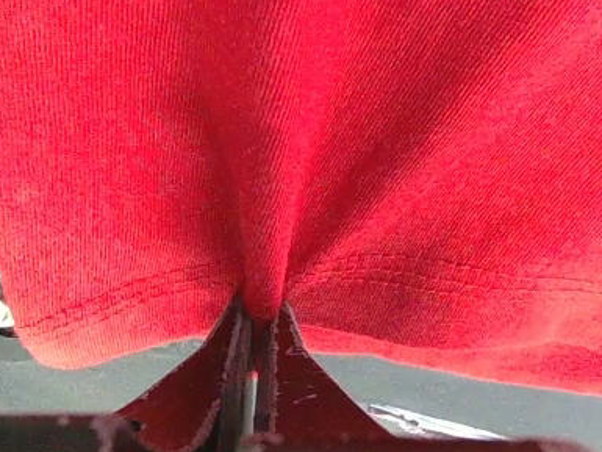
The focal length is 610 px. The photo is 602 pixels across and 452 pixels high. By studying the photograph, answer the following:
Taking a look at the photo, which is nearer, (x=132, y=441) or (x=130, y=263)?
(x=132, y=441)

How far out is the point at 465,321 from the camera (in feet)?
0.452

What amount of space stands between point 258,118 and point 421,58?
2.9 cm

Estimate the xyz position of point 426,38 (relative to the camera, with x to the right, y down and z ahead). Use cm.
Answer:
(2.0, -3.1, 10.1)

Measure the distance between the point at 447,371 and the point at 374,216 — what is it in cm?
7.3

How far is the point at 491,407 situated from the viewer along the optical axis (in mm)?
188

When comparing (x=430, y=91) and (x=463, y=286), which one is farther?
(x=463, y=286)

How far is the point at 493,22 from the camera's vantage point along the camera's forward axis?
97 millimetres

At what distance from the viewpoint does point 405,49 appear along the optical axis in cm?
10.2

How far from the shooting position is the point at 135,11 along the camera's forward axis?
9.3cm

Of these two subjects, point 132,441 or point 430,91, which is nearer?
point 132,441

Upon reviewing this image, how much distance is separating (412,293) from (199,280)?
1.85 inches

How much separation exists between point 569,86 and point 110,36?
7.9cm

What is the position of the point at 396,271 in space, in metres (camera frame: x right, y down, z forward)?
(0.021, 0.010, 0.134)

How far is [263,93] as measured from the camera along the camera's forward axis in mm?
95

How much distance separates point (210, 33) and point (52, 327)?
7.2 cm

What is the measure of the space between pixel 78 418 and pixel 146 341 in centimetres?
10.3

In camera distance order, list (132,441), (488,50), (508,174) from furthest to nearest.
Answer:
(508,174)
(488,50)
(132,441)

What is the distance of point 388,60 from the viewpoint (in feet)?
0.339

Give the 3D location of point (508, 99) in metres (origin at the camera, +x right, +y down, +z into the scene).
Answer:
(0.036, -0.022, 0.106)

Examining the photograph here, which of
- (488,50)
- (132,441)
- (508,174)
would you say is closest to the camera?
(132,441)

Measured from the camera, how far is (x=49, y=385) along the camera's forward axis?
16.8 centimetres

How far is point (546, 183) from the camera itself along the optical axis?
12.3 cm
